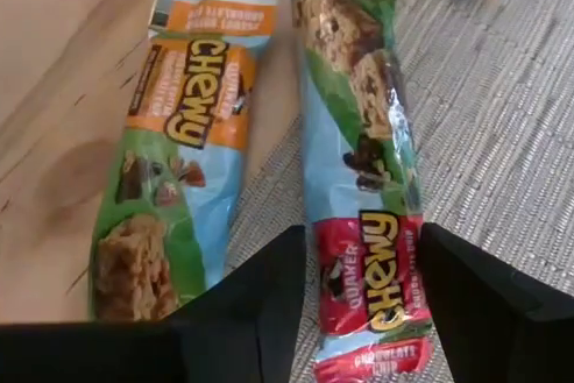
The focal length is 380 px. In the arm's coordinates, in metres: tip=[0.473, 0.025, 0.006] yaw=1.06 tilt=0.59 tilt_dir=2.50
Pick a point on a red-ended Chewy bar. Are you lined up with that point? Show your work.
Red-ended Chewy bar: at (358, 162)
Where the gripper would land: (363, 238)
Offset right in the picture ≈ -0.002 m
Offset up in the picture ≈ 0.022 m
Picture right, in the arm's axes = (cos(yaw), sin(yaw)) = (cos(1.06), sin(1.06)) = (0.489, 0.872)
Picture up, in the arm's axes = (-sin(yaw), cos(yaw)) = (-0.872, 0.489)
Move = offset right × picture right + offset up × picture up = -0.002 × (0.489, 0.872) + 0.022 × (-0.872, 0.489) = (-0.020, 0.009) m
Target = tip + move = (0.473, 0.025) + (-0.020, 0.009) = (0.453, 0.034) m
Length of the move = √((-0.020)² + 0.009²) = 0.022 m
Lined up (within 0.02 m)? 0.022 ≥ 0.02, so no
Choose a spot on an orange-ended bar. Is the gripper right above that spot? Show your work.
Orange-ended bar: at (175, 162)
Where the gripper would land: (363, 238)
Offset right in the picture ≈ -0.054 m
Offset up in the picture ≈ 0.020 m
Picture right, in the arm's axes = (cos(yaw), sin(yaw)) = (cos(1.06), sin(1.06)) = (0.489, 0.872)
Picture up, in the arm's axes = (-sin(yaw), cos(yaw)) = (-0.872, 0.489)
Move = offset right × picture right + offset up × picture up = -0.054 × (0.489, 0.872) + 0.020 × (-0.872, 0.489) = (-0.044, -0.037) m
Target = tip + move = (0.473, 0.025) + (-0.044, -0.037) = (0.429, -0.012) m
Length of the move = √((-0.044)² + (-0.037)²) = 0.057 m
Lined up (within 0.02 m)? 0.057 ≥ 0.02, so no
